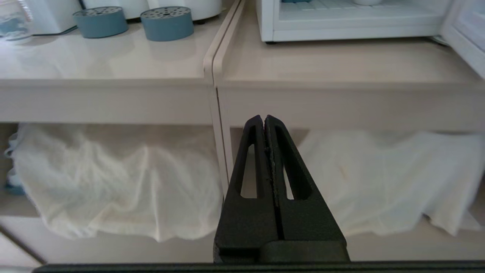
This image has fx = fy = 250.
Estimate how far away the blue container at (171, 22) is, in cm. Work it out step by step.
Real size ≈ 11.1 cm
Opposite edges: (144, 27), (191, 19)
Apparent size = √((191 - 144)² + (27 - 19)²) = 48 px
Distance = focal length · real size / apparent size = 250 · 11.1 / 48 = 57.8 cm
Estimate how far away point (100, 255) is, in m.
0.930
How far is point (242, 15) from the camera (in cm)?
67.3
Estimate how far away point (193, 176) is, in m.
0.727
